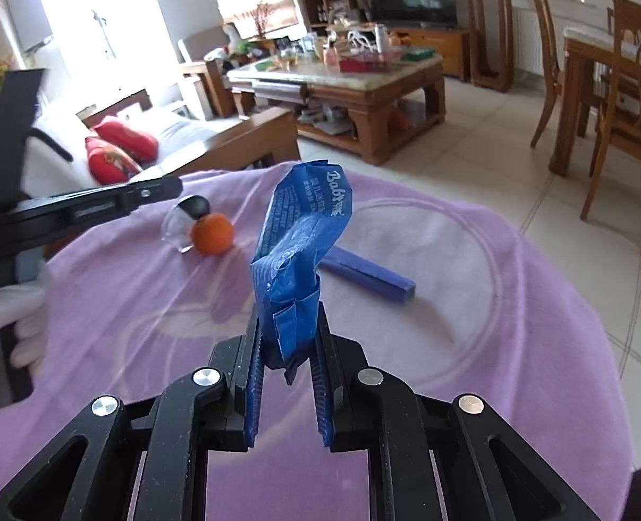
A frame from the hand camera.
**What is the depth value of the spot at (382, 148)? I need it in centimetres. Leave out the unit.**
169.9

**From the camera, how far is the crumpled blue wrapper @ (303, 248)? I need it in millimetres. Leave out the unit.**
93

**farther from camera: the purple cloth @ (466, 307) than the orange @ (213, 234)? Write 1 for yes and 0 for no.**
0

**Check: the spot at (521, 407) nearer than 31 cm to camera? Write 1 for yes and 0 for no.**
1

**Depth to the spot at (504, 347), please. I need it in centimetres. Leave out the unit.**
17.5

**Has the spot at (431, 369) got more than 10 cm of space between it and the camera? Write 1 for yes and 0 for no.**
1

